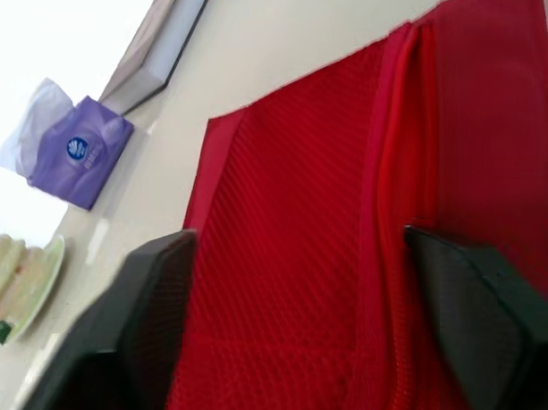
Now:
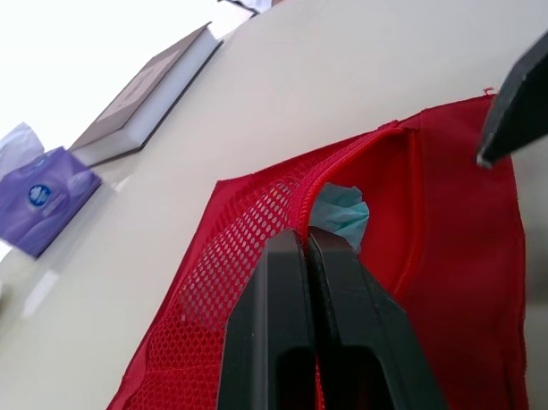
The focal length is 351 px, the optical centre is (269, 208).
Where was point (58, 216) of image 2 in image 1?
[100, 167]
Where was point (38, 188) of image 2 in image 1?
[75, 141]
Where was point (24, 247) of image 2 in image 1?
[75, 201]
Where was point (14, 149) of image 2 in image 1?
[44, 106]
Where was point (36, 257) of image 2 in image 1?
[88, 209]
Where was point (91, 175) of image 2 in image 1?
[122, 122]
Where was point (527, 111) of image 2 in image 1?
out of view
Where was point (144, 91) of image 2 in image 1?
[158, 23]
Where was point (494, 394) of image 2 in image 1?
on the gripper
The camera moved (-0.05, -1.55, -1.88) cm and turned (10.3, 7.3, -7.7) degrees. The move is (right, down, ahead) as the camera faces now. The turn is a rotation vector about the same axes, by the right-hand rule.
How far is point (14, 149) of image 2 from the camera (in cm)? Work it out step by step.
In image 1: (44, 106)
Lens distortion: small
With the camera's turn undone = (44, 106) rotated by (-10.3, -7.3, 7.7) degrees = (0, 132)
Parallax in y = 132 - 149 = -17 px
Pixels from centre = 132 - 208 = -76 px
Depth = (focal length * move down - pixels from centre * move ahead) / parallax = (351 * (-1.55) - (-76) * (-1.88)) / (-17) = (-544.05 - 142.88) / (-17) = -686.93 / (-17) = 40.4 cm
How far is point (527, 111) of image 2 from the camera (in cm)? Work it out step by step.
In image 1: out of view, so can't triangulate
Depth: about 9.6 cm
